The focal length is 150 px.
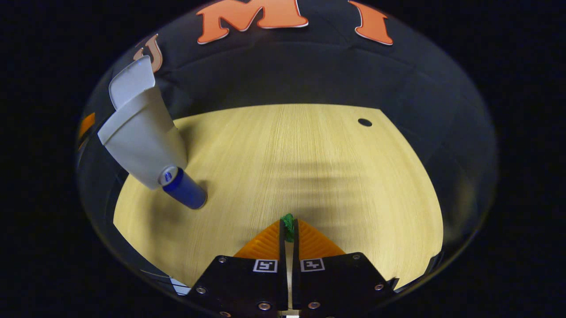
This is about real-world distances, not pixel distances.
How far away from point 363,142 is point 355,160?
7.6 centimetres

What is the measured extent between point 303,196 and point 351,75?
17.10 inches

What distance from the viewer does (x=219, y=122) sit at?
1.388 feet

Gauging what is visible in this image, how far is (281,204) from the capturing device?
0.220 m

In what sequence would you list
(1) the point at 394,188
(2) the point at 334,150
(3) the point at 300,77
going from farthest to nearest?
(3) the point at 300,77, (2) the point at 334,150, (1) the point at 394,188

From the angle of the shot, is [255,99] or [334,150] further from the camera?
[255,99]

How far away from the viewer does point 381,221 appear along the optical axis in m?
0.176

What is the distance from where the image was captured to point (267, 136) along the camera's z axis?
0.344 metres

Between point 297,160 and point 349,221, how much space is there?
0.163 metres

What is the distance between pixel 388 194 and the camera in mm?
207

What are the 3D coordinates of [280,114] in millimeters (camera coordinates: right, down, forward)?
(-11, -170, 413)

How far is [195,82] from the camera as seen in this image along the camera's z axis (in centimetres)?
34.8

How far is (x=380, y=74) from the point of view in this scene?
29.2 cm

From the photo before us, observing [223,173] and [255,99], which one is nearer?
[223,173]

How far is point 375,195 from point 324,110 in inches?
13.33

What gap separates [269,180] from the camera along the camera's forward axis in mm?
255

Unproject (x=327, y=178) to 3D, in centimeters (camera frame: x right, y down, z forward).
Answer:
(8.0, 3.1, 24.7)
